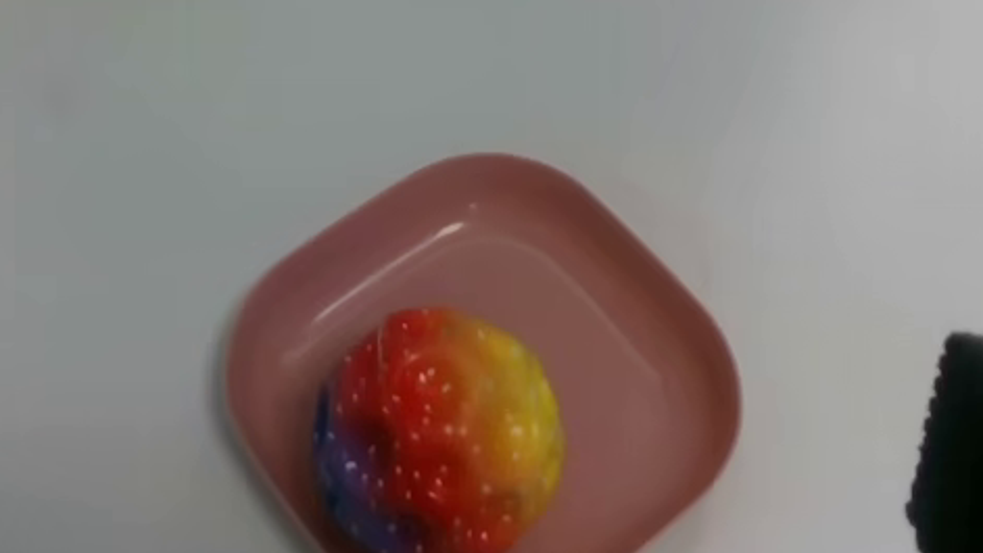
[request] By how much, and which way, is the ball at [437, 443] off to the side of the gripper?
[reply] To line the gripper up with the ball at [437, 443], it needs to move 0.011 m to the right.
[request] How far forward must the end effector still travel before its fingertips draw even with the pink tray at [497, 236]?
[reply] To be level with the pink tray at [497, 236], the gripper must still advance 0.269 m.
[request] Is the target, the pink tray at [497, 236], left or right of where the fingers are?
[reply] The side of the gripper that the pink tray at [497, 236] is on is the right.
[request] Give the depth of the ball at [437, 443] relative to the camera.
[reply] From the viewpoint of this photo, the ball at [437, 443] is 0.317 m away.
